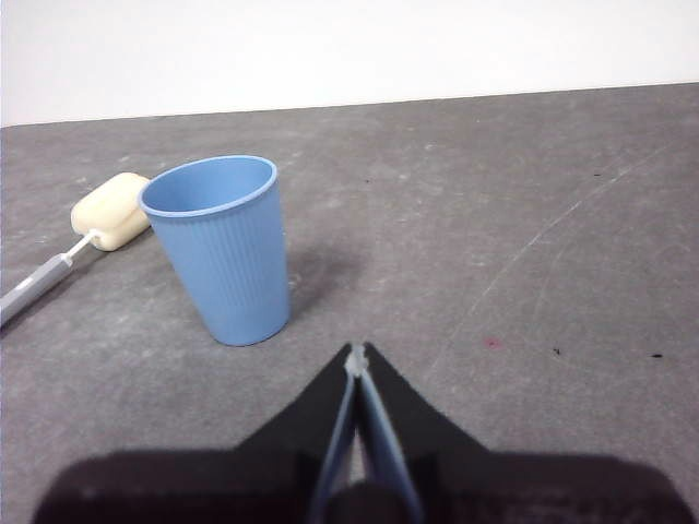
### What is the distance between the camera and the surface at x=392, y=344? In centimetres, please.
Its depth is about 30.8 centimetres.

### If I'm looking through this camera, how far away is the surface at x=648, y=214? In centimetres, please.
It's roughly 39.3 centimetres from the lens.

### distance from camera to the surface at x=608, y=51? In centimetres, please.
It's 64.2 centimetres away.

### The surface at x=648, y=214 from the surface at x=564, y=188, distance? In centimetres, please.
Straight line: 7.6 centimetres.

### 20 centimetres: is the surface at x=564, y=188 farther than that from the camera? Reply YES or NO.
YES

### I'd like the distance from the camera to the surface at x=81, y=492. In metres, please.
It's about 0.052 metres away.

